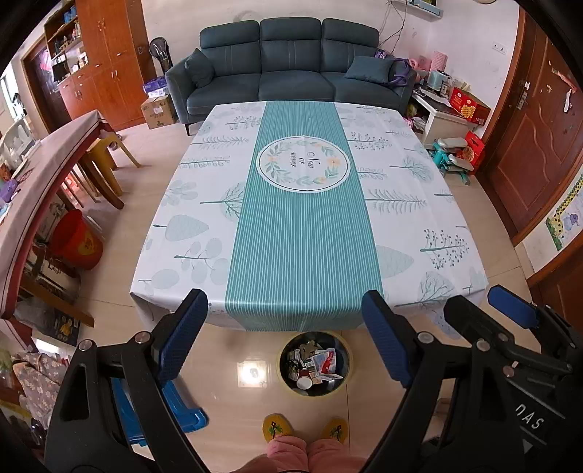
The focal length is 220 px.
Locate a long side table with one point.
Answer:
(39,181)

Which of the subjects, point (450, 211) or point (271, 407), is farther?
point (271, 407)

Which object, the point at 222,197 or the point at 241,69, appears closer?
the point at 222,197

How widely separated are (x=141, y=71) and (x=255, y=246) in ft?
8.203

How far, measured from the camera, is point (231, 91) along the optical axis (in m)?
1.444

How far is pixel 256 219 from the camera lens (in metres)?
0.377

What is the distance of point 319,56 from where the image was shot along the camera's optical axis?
1.636m

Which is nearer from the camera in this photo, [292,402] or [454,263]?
[454,263]

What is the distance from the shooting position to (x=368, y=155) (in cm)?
48.3

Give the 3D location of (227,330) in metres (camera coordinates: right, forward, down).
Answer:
(-0.248, 0.855, 0.426)

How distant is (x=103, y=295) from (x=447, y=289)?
4.758 feet

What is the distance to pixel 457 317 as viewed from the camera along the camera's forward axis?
94 millimetres

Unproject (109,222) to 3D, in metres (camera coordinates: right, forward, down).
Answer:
(-1.211, 1.194, -0.049)

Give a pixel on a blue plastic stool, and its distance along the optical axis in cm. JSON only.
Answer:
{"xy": [175, 404], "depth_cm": 55.0}

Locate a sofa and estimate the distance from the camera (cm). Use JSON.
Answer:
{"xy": [291, 66], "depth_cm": 168.8}

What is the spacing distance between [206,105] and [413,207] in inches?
64.75

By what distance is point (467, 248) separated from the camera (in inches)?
13.22

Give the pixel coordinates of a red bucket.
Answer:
[74,240]

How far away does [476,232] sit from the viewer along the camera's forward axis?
1.137m

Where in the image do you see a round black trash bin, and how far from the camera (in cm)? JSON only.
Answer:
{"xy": [314, 362], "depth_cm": 65.8}

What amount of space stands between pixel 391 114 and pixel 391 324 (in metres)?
0.774

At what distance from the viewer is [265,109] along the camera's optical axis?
62.8 cm
